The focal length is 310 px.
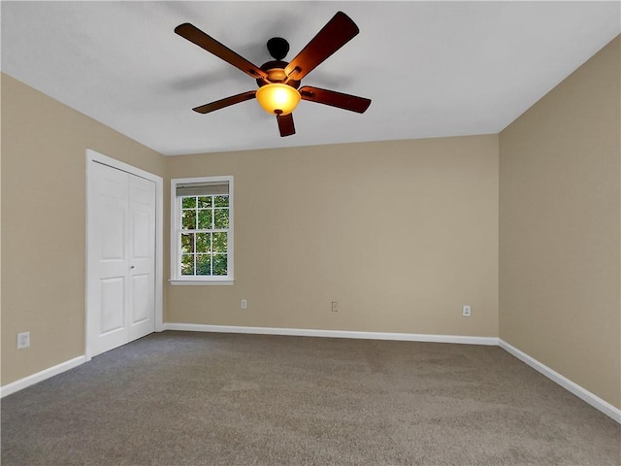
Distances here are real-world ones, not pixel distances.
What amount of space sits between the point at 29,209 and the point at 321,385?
9.20ft

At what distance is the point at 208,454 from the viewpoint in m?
1.70

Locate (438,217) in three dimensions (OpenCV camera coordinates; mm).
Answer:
(1550, -183, 3783)

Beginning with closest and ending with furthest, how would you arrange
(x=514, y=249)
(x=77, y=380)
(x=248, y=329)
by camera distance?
(x=77, y=380)
(x=514, y=249)
(x=248, y=329)

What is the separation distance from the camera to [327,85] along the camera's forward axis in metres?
2.57

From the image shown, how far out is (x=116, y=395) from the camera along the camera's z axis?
236cm

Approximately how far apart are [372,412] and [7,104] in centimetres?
355

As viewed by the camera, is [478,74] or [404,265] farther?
[404,265]

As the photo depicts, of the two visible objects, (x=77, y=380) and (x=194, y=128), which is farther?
(x=194, y=128)

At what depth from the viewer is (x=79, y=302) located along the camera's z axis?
9.87 ft

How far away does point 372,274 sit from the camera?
390 cm

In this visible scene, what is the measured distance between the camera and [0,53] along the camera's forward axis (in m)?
2.14

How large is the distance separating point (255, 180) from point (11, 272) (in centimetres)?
260

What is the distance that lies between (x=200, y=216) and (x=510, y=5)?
3.94 meters

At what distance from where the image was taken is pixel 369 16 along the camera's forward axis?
1.83 metres

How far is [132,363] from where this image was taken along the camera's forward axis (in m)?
3.02

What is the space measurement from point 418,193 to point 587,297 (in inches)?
77.6

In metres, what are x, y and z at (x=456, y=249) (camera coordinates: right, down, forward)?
(1.75, 0.20, 3.73)

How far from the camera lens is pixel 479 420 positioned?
2021mm

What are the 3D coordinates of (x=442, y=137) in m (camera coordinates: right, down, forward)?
(1.61, -1.16, 3.78)

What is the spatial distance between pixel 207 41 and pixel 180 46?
689 mm

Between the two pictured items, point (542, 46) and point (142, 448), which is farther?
point (542, 46)

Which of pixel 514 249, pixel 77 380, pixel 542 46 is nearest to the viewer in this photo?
pixel 542 46
